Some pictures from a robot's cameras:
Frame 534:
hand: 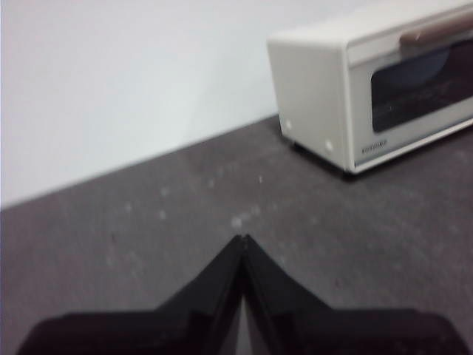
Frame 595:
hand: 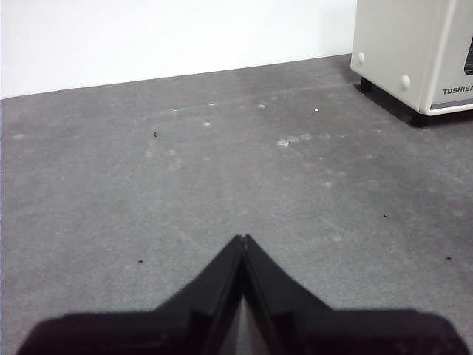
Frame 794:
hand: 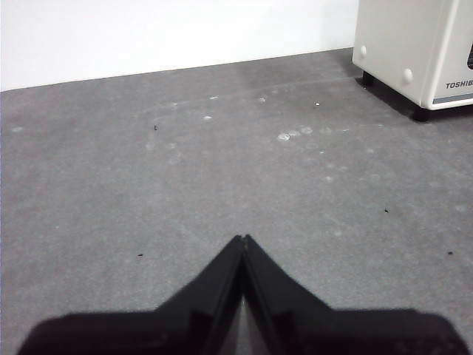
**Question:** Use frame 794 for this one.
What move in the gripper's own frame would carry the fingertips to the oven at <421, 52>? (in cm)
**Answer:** 21.1 right, 7.2 up and 30.8 forward

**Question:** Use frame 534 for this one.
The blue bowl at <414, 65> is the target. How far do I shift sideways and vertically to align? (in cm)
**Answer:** 21.5 right and 5.6 up

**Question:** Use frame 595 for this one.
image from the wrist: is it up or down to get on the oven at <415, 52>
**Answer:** up

